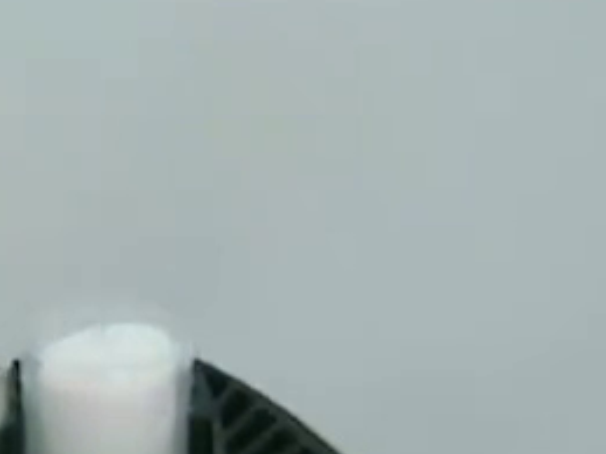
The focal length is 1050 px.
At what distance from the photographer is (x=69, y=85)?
55.8cm

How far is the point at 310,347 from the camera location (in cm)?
70.4

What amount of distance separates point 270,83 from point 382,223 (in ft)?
0.409

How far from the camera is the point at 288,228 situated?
25.40 inches

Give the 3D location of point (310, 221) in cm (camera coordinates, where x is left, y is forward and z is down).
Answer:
(-0.4, 64.6, -0.3)

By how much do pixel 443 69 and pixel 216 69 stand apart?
13.0 centimetres

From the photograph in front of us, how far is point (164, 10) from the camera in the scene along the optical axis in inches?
21.69

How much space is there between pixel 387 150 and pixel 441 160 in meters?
0.035

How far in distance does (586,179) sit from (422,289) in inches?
4.70

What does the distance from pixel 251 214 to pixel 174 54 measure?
0.114 metres

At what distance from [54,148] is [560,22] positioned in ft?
0.951

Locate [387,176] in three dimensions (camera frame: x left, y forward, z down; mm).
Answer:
(-50, 641, -30)

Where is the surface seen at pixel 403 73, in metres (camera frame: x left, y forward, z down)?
(-0.055, 0.608, -0.085)

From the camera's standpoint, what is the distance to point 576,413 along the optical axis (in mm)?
785

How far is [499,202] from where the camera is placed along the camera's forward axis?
67.1 centimetres

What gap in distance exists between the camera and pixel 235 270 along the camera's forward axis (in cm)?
65.2

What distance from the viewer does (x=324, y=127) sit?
61.3 centimetres

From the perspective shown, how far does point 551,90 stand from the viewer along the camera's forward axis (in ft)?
2.088
